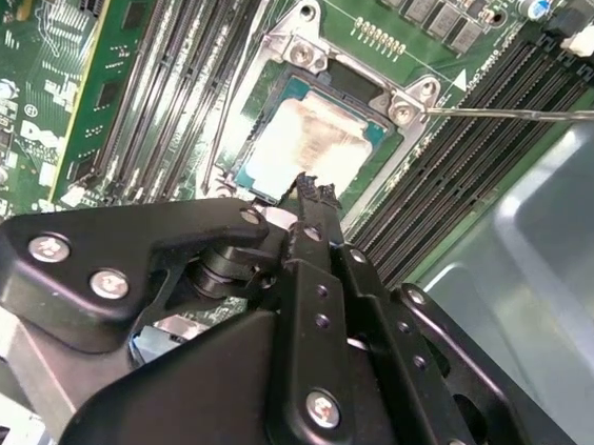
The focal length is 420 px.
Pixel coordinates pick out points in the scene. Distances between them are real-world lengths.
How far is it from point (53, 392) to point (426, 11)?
0.16m

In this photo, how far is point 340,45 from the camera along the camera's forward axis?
0.16m

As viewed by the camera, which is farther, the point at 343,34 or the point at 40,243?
the point at 343,34

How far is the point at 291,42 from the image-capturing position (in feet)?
0.50

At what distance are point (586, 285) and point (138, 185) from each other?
0.18m

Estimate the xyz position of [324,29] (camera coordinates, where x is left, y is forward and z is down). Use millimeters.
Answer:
(-10, 155, -71)

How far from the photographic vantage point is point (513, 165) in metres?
0.18

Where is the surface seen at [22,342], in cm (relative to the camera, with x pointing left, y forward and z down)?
(4.4, 6.4, 1.9)

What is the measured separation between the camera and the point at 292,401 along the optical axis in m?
0.06

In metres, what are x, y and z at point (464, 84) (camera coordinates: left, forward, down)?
(-0.066, 0.168, -0.054)

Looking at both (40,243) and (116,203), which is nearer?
(40,243)

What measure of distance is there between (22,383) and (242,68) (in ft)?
0.43

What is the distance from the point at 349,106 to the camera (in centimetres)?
16.9

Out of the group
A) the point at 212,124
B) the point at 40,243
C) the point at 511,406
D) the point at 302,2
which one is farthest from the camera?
the point at 212,124

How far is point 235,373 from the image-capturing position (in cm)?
6.8

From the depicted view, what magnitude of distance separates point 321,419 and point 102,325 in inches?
1.43

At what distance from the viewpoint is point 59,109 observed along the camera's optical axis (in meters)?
0.17

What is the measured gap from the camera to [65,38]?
0.507 feet

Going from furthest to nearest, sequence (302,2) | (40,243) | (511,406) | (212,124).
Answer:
1. (212,124)
2. (302,2)
3. (511,406)
4. (40,243)

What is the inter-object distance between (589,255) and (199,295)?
139mm

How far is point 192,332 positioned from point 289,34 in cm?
17.4

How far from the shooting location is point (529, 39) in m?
0.16

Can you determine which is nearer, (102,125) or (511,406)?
(511,406)
